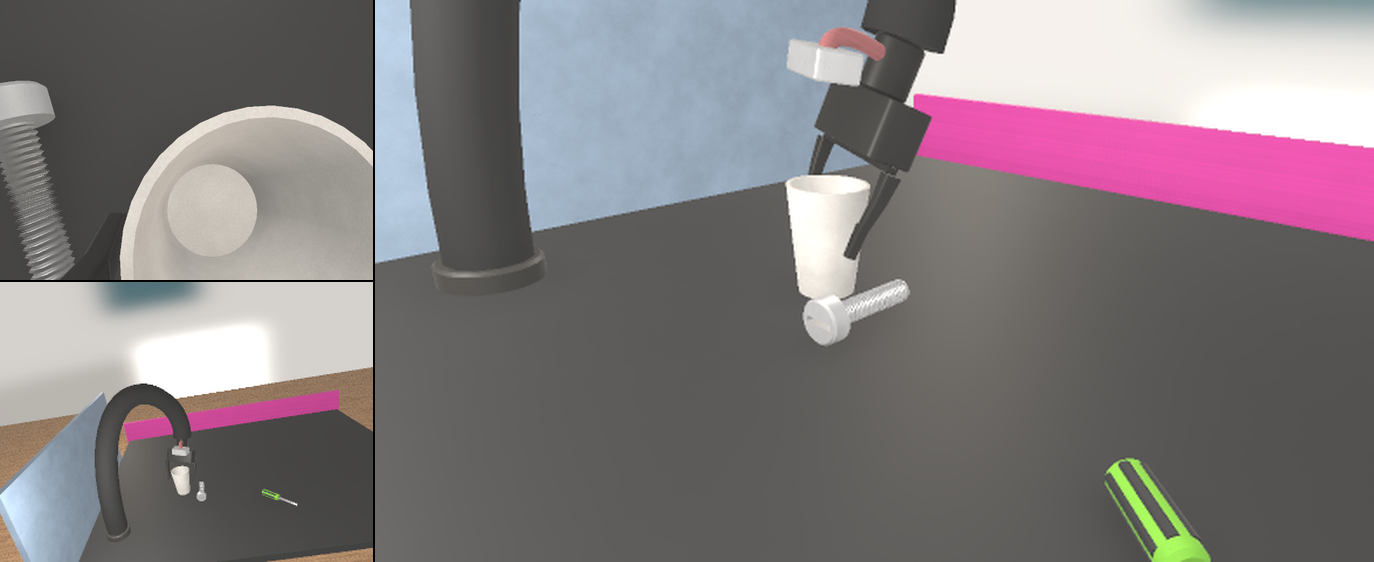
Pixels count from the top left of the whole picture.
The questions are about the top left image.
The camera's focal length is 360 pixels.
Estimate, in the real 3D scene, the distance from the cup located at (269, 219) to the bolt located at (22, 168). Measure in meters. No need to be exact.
It comes to 0.11 meters.
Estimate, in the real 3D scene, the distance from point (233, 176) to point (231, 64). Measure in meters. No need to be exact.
It comes to 0.06 meters.
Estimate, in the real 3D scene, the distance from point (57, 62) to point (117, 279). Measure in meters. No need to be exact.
It comes to 0.12 meters.
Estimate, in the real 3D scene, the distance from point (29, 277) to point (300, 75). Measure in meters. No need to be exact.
It comes to 0.17 meters.
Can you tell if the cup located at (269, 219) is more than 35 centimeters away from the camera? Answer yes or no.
No
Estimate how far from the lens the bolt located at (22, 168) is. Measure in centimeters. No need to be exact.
The camera is 16 centimeters from the bolt located at (22, 168).
